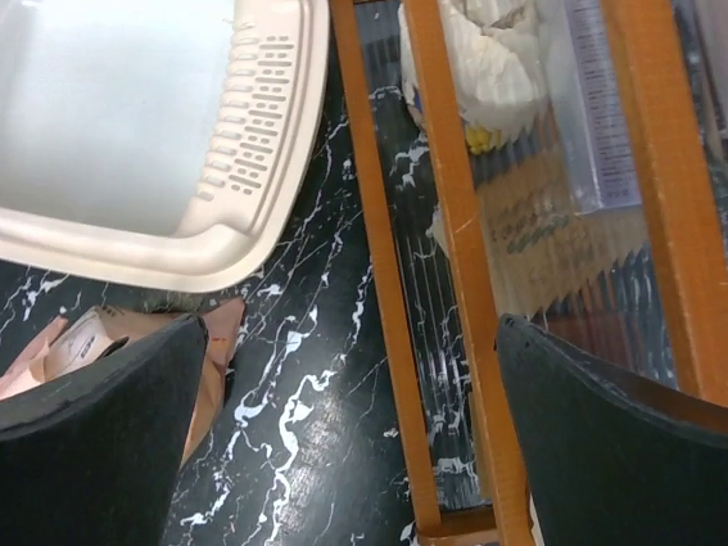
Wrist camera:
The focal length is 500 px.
Looking through the camera, the litter box located at (135, 91) is about 460 millimetres away.
To center on the litter box located at (135, 91), the arm must translate left.
